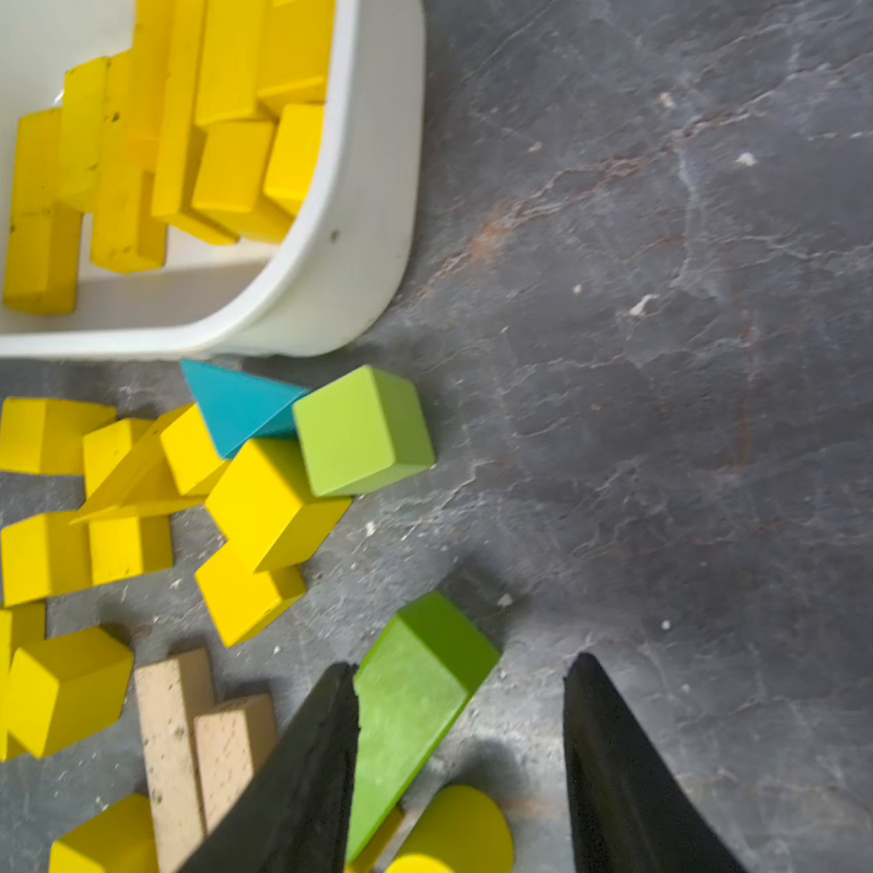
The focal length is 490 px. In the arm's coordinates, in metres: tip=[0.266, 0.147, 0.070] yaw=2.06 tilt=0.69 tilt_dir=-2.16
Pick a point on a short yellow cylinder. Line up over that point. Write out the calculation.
Short yellow cylinder: at (459, 841)
Where the gripper would land: (530, 623)
Error right in the image ≈ -0.016 m
Error up in the image ≈ -0.051 m
Image right, in the arm's axes = (cos(yaw), sin(yaw)) = (cos(2.06), sin(2.06)) = (-0.470, 0.883)
Image up, in the arm's axes = (-sin(yaw), cos(yaw)) = (-0.883, -0.470)
Move = error right × image right + error up × image up = -0.016 × (-0.470, 0.883) + (-0.051) × (-0.883, -0.470) = (0.053, 0.010) m
Goal = tip + move = (0.266, 0.147) + (0.053, 0.010) = (0.319, 0.157) m
Distance to move = √(0.053² + 0.010²) = 0.054 m
Lined up before the move (within 0.02 m)? 0.054 ≥ 0.02, so no
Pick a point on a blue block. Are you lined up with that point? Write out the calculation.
Blue block: at (245, 404)
Where the gripper would land: (530, 623)
Error right in the image ≈ -0.088 m
Error up in the image ≈ 0.064 m
Image right, in the arm's axes = (cos(yaw), sin(yaw)) = (cos(2.06), sin(2.06)) = (-0.470, 0.883)
Image up, in the arm's axes = (-sin(yaw), cos(yaw)) = (-0.883, -0.470)
Move = error right × image right + error up × image up = -0.088 × (-0.470, 0.883) + 0.064 × (-0.883, -0.470) = (-0.015, -0.108) m
Goal = tip + move = (0.266, 0.147) + (-0.015, -0.108) = (0.251, 0.039) m
Distance to move = √((-0.015)² + (-0.108)²) = 0.109 m
Lined up (within 0.02 m)? 0.109 ≥ 0.02, so no
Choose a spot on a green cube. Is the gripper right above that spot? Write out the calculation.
Green cube: at (361, 428)
Where the gripper would land: (530, 623)
Error right in the image ≈ -0.043 m
Error up in the image ≈ 0.056 m
Image right, in the arm's axes = (cos(yaw), sin(yaw)) = (cos(2.06), sin(2.06)) = (-0.470, 0.883)
Image up, in the arm's axes = (-sin(yaw), cos(yaw)) = (-0.883, -0.470)
Move = error right × image right + error up × image up = -0.043 × (-0.470, 0.883) + 0.056 × (-0.883, -0.470) = (-0.029, -0.064) m
Goal = tip + move = (0.266, 0.147) + (-0.029, -0.064) = (0.237, 0.083) m
Distance to move = √((-0.029)² + (-0.064)²) = 0.070 m
Lined up (within 0.02 m)? 0.070 ≥ 0.02, so no
